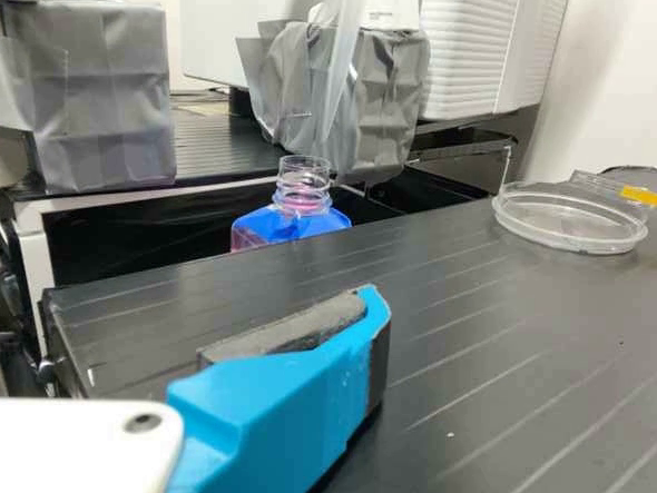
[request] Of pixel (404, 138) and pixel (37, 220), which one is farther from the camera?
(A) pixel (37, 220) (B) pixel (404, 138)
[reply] (B)
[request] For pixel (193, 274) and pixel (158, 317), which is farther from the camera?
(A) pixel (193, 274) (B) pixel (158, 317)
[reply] (A)
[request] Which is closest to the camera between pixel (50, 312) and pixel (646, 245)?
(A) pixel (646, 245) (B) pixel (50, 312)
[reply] (B)
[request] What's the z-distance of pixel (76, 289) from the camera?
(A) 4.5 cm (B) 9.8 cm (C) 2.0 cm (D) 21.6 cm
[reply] (D)
